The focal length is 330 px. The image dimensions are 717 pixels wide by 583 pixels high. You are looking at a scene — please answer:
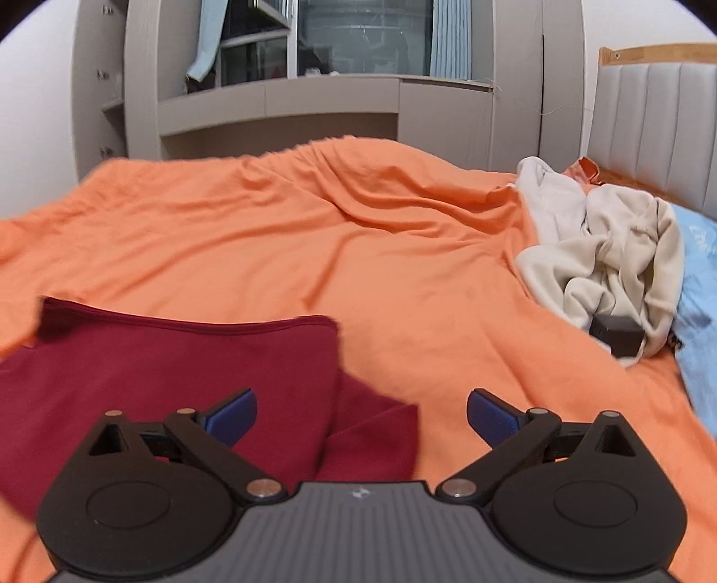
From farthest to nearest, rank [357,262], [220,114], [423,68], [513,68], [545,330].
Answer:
[423,68] → [220,114] → [513,68] → [357,262] → [545,330]

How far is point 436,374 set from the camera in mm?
248

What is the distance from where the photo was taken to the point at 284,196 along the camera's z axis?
709 mm

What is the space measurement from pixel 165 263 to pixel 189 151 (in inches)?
66.42

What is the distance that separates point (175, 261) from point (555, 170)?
1778 mm

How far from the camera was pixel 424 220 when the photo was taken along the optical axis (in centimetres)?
58.5

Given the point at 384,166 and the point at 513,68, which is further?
the point at 513,68

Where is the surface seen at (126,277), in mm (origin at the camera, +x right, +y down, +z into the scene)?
(-384, -53, 443)

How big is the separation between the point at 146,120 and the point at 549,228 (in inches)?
81.85

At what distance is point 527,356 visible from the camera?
9.73 inches

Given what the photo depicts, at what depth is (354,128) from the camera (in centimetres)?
154.4

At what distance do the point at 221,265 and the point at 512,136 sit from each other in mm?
1570

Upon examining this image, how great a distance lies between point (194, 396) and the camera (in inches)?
9.18

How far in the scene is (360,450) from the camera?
19.4cm

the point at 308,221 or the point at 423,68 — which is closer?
the point at 308,221

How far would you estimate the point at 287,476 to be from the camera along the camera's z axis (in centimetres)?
17.5

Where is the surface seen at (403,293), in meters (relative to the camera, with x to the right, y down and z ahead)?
(0.042, -0.016, 0.336)
